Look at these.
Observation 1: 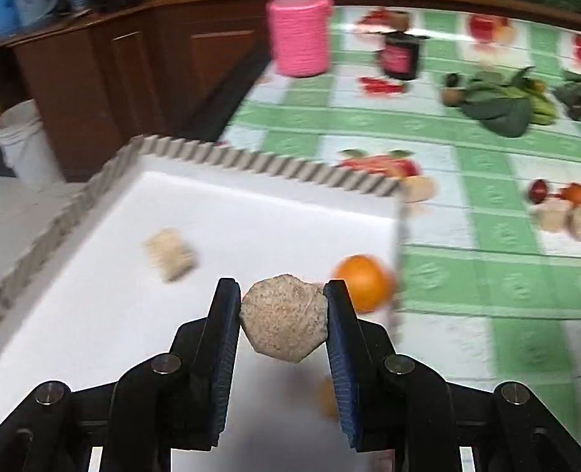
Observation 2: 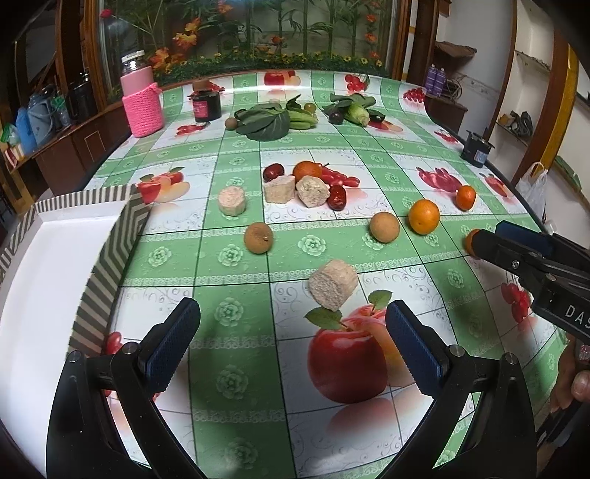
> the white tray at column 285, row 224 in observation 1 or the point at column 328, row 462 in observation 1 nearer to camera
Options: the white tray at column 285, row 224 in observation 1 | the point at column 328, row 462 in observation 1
the point at column 328, row 462 in observation 1
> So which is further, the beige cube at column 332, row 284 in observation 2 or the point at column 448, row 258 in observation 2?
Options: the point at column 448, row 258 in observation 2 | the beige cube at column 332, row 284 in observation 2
the point at column 448, row 258 in observation 2
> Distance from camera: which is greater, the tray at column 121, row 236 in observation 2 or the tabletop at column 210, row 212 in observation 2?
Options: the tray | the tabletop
the tabletop
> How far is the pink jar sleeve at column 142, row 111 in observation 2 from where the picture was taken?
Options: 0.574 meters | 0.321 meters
0.321 meters
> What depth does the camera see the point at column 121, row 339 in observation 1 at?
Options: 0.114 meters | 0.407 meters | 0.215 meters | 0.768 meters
0.215 meters
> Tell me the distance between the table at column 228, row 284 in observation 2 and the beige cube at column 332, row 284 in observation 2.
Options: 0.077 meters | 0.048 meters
0.077 meters
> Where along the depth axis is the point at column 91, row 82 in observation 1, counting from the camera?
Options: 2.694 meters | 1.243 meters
1.243 meters
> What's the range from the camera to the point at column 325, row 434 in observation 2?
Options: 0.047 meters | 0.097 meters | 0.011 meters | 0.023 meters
0.097 meters
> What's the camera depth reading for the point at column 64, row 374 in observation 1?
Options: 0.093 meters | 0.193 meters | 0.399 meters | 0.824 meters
0.193 meters
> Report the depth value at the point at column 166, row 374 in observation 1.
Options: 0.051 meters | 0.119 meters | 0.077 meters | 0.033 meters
0.077 meters
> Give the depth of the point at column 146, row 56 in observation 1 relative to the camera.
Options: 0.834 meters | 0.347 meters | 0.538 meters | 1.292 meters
1.292 meters
